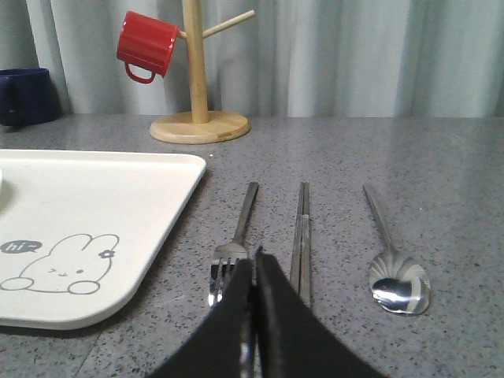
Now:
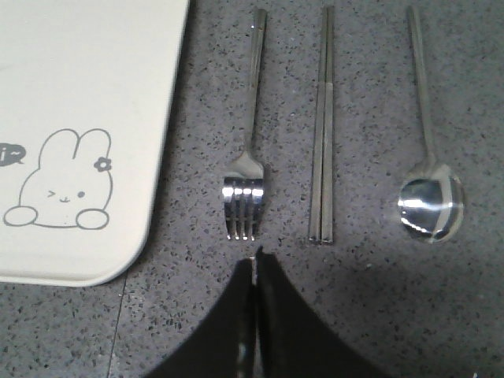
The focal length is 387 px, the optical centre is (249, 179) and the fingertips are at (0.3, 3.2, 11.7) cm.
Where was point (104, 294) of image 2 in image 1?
[74, 345]
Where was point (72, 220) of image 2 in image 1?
[64, 288]
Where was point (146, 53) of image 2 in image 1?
[162, 198]
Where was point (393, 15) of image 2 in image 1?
[353, 189]
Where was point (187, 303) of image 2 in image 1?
[158, 355]
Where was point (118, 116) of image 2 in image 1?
[129, 228]
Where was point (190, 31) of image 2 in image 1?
[199, 190]
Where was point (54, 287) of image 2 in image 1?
[25, 335]
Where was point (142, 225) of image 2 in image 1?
[128, 286]
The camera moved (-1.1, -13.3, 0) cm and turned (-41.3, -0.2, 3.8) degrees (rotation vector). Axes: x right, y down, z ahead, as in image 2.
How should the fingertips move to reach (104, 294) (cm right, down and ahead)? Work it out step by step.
Same point in image 1: (74, 345)
Lens distortion: small
Without the rotation = (74, 345) rotated by (41.3, 0.2, -3.8) degrees = (85, 64)
Parallax in y = 64 - 294 = -230 px
Pixels from centre = 64 - 179 = -115 px
Depth = (focal length × move down - pixels from centre × move ahead) / parallax = (387 × (-13.3) - (-115) × 0) / (-230) = (-5147.1 - 0) / (-230) = -5147.1 / (-230) = 22.4 cm
Right of the camera ≈ -8.3 cm
Down from the camera ≈ 6.5 cm
From the fingertips = (right, down, depth) - fingertips = (-8.3, 6.5, 22.4) - (0.3, 3.2, 11.7) = (-8.6, 3.3, 10.7) cm
Is that point where the fingertips would close? no
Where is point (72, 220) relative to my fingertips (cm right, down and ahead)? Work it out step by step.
Same point in image 1: (64, 288)
Lens distortion: small
Without the rotation = (64, 288) rotated by (41.3, 0.2, -3.8) degrees = (54, 8)
Parallax in y = 8 - 220 = -212 px
Pixels from centre = 8 - 179 = -171 px
Depth = (focal length × move down - pixels from centre × move ahead) / parallax = (387 × (-13.3) - (-171) × 0) / (-212) = (-5147.1 - 0) / (-212) = -5147.1 / (-212) = 24.3 cm
Right of the camera = (x - centre x) × depth / focal length = (72 - 249) × 24.3 / 387 = -11.1 cm
Down from the camera = (y - centre y) × depth / focal length = (220 - 179) × 24.3 / 387 = 2.6 cm
From the fingertips = (right, down, depth) - fingertips = (-11.1, 2.6, 24.3) - (0.3, 3.2, 11.7) = (-11.4, -0.6, 12.6) cm
Is that point where the fingertips would close? no
